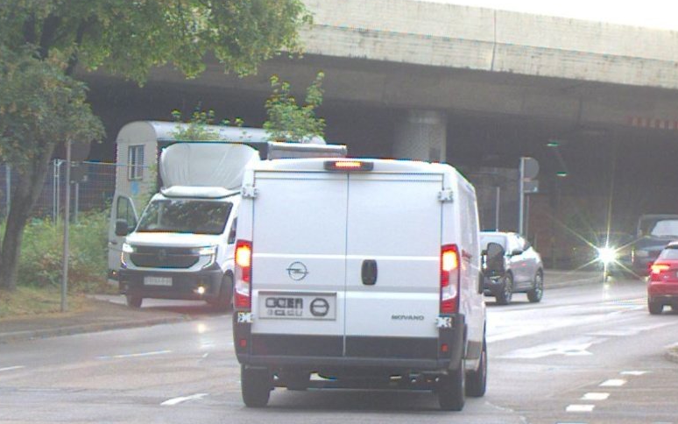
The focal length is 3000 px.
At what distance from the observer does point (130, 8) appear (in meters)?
51.9

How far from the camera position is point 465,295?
26.1m

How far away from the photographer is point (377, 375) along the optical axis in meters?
26.2

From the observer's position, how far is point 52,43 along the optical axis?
53.7 metres

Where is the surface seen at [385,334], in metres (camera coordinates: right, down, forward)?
(0.41, 1.06, 26.09)

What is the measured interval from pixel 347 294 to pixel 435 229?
957mm

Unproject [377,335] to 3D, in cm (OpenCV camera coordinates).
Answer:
(33, 107, 2612)

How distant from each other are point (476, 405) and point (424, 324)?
3.47 feet

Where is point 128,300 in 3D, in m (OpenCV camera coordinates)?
(-4.00, 1.66, 56.93)

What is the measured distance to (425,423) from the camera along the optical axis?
84.8ft

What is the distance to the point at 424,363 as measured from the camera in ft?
85.5

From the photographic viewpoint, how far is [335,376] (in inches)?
1134

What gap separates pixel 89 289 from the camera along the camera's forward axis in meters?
57.6

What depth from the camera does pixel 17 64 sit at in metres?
47.1
